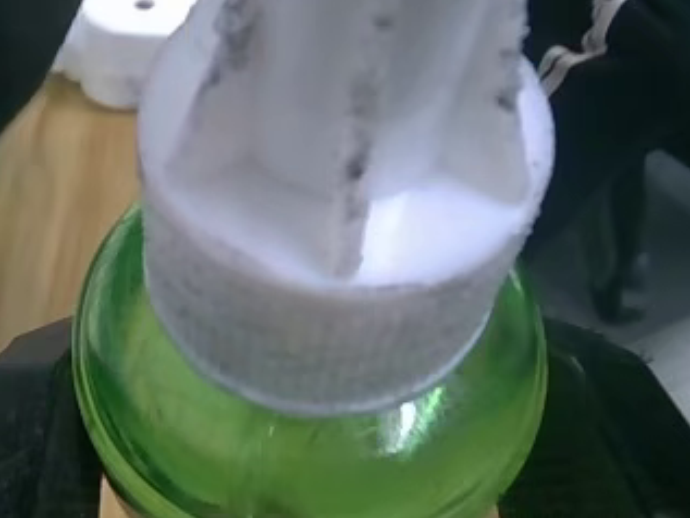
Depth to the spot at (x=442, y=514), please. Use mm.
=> Approx. 68 mm
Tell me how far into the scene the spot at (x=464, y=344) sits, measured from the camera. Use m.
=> Approx. 0.062 m
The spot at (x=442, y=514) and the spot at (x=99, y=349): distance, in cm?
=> Approx. 3.0 cm
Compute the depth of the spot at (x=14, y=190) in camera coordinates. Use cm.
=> Approx. 32.3 cm
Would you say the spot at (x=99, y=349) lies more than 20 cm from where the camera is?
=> No
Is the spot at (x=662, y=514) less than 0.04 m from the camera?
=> No
